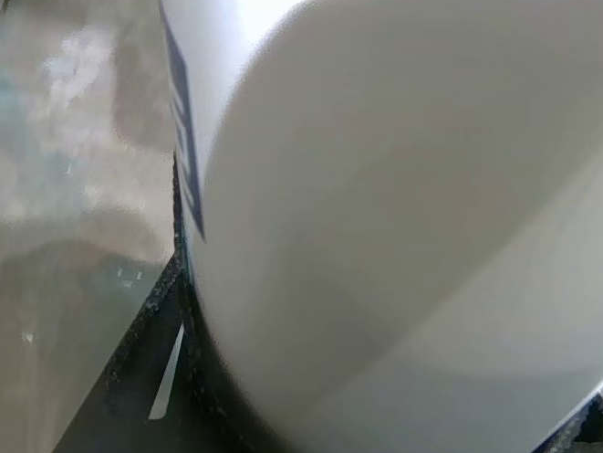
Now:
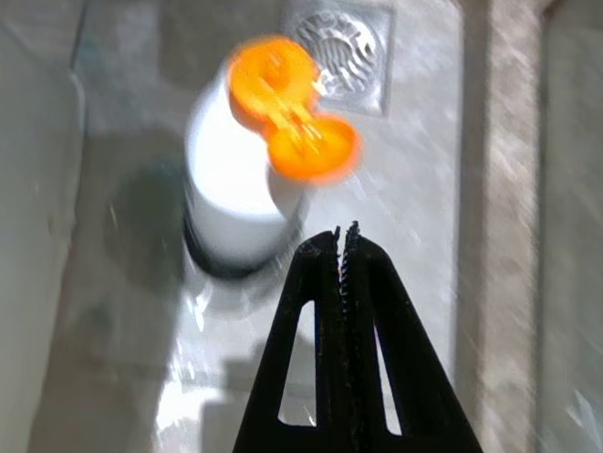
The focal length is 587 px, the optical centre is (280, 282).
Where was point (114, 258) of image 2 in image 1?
[26, 446]
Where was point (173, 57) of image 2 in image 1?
[138, 104]
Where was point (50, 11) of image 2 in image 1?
out of view
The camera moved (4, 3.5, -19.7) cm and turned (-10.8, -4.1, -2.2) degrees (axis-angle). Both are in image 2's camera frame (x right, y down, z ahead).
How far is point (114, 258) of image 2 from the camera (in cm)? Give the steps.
Match in image 1: (26, 446)
Lens distortion: small
Without the rotation = (26, 446) rotated by (10.8, 4.1, 2.2) degrees = (78, 320)
Disparity in y = 320 - 258 = 62 px
Pixels from centre = 320 - 282 = 38 px
Depth = (focal length × move down - pixels from centre × move ahead) / disparity = (587 × 3.5 - 38 × (-19.7)) / 62 = (2054.5 - (-748.6)) / 62 = 2803.1 / 62 = 45.2 cm
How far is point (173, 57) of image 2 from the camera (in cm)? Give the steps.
Match in image 1: (138, 104)
Lens distortion: small
Without the rotation = (138, 104) rotated by (10.8, 4.1, 2.2) degrees = (182, -27)
Disparity in y = -27 - 57 = -84 px
Pixels from centre = -27 - 282 = -309 px
Depth = (focal length × move down - pixels from centre × move ahead) / disparity = (587 × 3.5 - (-309) × (-19.7)) / (-84) = (2054.5 - 6087.3) / (-84) = -4032.8 / (-84) = 48.0 cm
